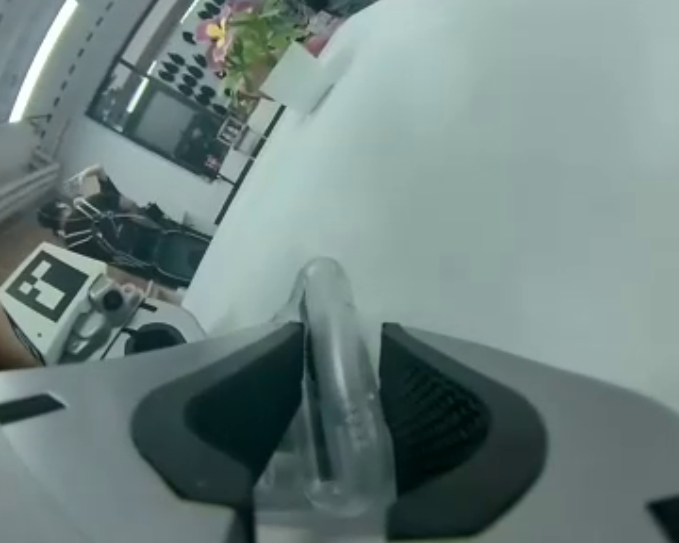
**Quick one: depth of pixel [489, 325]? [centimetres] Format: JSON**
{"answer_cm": 9.3}

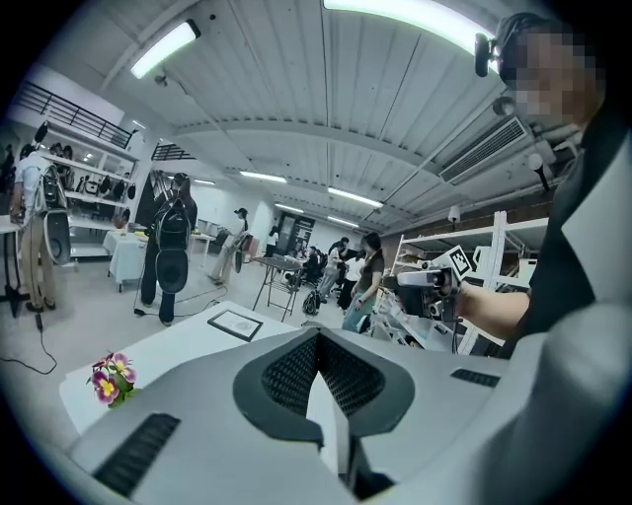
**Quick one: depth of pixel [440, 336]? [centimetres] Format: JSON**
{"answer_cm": 119.1}

